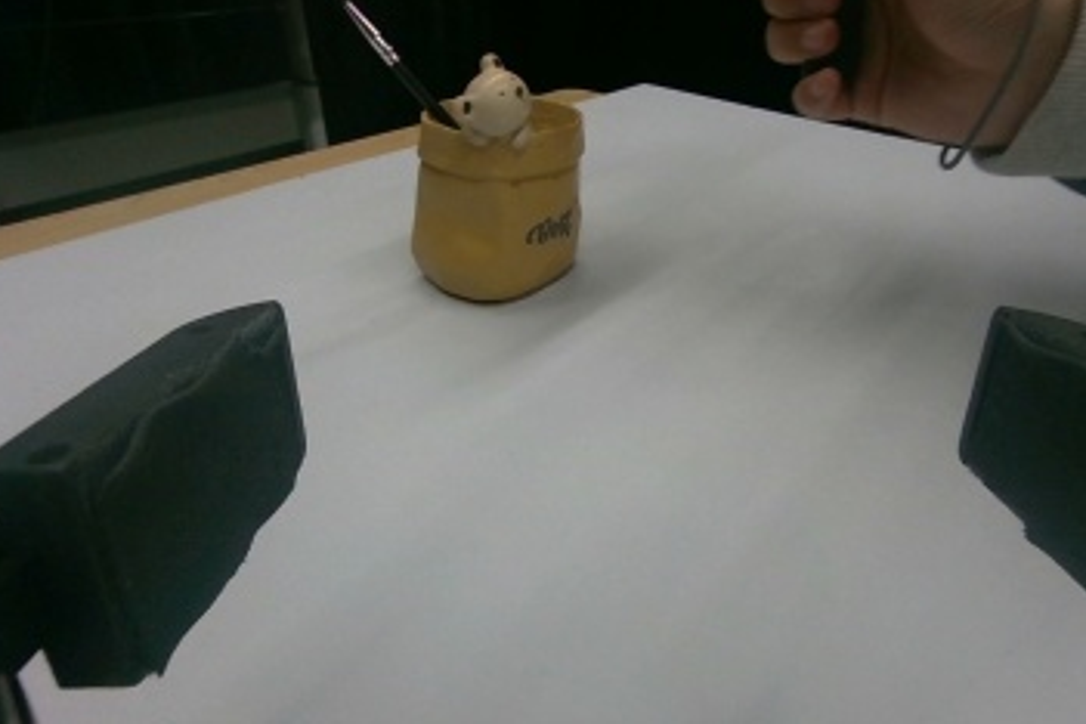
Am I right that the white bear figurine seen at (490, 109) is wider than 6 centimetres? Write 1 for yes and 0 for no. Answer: 0
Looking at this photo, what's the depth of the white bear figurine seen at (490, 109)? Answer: About 10.4 inches.
